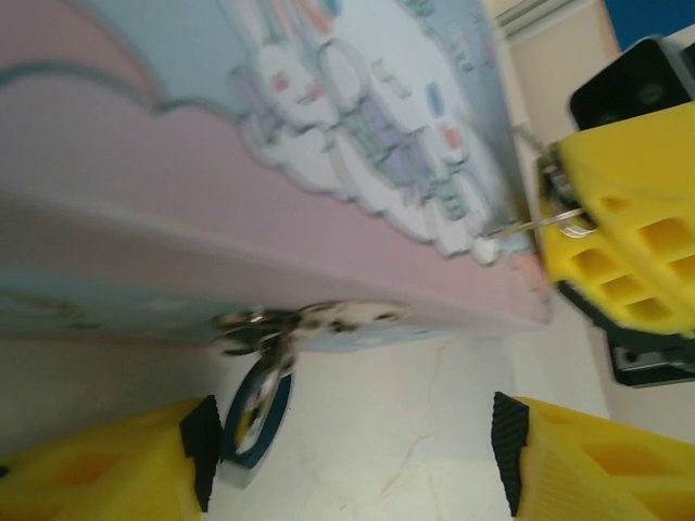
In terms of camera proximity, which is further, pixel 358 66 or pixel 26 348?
pixel 26 348

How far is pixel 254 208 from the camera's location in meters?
0.043

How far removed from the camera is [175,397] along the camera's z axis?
10.8 cm

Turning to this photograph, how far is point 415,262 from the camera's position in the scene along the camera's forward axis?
2.62 inches

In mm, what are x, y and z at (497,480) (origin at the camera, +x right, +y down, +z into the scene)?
(83, 124, 237)

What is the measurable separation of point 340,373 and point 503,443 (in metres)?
0.078

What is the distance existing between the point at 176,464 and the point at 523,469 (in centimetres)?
6.3

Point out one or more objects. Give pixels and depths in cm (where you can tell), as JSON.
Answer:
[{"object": "tiny dark-blue padlock", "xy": [256, 419]}, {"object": "key", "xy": [530, 226]}, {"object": "metal clasp", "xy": [266, 322], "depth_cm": 7.5}]

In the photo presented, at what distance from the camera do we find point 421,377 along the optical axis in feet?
0.664

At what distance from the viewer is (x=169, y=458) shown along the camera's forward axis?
71 millimetres

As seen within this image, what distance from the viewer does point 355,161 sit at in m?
0.059

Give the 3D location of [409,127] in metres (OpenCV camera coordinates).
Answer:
(0.011, -0.023, 0.075)

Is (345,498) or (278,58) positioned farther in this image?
(345,498)

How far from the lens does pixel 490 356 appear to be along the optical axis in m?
0.274

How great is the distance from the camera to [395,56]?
7.8 cm

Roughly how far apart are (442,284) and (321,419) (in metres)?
0.092

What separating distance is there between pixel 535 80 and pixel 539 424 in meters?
0.697

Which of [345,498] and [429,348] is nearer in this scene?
[345,498]
